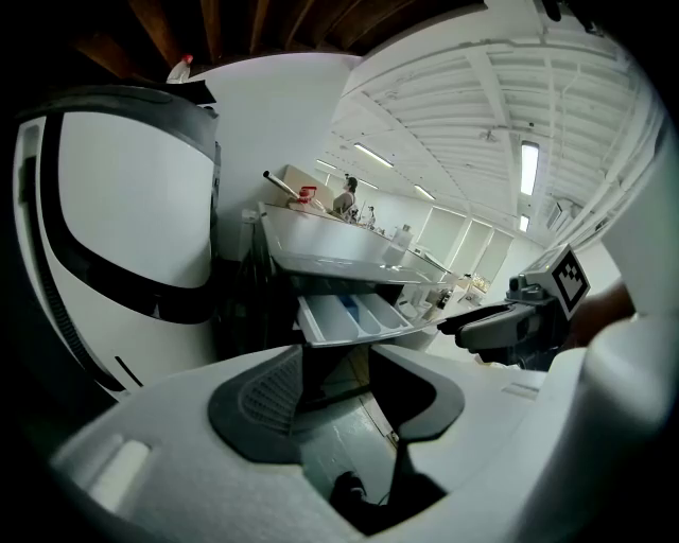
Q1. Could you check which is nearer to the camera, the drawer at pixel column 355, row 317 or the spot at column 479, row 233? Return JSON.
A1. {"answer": "drawer at pixel column 355, row 317"}

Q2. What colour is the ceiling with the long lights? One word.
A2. White

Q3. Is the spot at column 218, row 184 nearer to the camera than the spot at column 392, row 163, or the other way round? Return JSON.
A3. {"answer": "spot at column 218, row 184"}

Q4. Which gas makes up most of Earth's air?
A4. Nitrogen

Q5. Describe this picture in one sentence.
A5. A fisheye view from a gripper shows a bright room with a white ceiling, an open drawer under a counter, and a large white appliance on the left.

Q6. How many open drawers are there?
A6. Just one

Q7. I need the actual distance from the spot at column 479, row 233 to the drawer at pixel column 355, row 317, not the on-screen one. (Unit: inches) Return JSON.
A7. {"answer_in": 248.3}

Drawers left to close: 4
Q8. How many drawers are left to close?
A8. There are 4 drawers left to close.

